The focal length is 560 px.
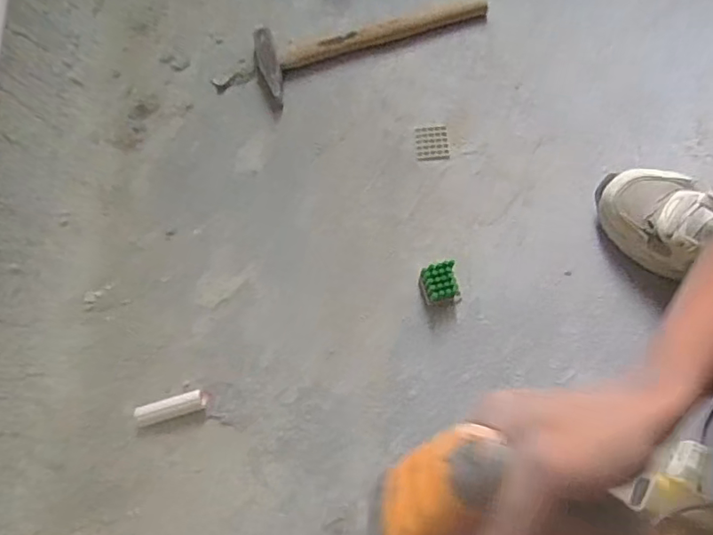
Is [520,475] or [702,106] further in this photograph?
[702,106]

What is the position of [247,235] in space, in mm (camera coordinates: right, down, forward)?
(-123, -36, 677)

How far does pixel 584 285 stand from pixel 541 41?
32.9 centimetres

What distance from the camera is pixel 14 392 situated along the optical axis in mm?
594

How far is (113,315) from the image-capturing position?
65.9 cm

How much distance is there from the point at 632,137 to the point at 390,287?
350 millimetres

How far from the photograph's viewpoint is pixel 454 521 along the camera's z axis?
274 mm

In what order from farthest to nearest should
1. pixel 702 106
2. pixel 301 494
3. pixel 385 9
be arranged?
pixel 385 9 → pixel 702 106 → pixel 301 494

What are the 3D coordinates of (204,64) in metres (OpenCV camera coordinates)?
(-0.186, -0.254, 0.743)

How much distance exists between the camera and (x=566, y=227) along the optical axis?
0.625 meters

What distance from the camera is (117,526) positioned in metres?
0.597

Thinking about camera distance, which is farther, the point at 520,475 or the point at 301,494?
the point at 301,494

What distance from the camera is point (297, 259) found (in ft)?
2.170

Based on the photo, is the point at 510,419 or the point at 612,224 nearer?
the point at 510,419

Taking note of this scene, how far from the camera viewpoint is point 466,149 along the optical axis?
0.672m

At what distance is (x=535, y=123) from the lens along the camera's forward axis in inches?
26.50

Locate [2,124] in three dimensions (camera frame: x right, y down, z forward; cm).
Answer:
(-34.1, -13.9, 60.9)

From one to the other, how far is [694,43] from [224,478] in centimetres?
76.2

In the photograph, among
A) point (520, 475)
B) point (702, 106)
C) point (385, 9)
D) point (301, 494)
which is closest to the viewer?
point (520, 475)

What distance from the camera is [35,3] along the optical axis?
677 mm

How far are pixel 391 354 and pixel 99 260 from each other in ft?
1.137

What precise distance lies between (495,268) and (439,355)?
4.69 inches

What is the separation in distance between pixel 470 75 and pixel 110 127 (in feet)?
1.437
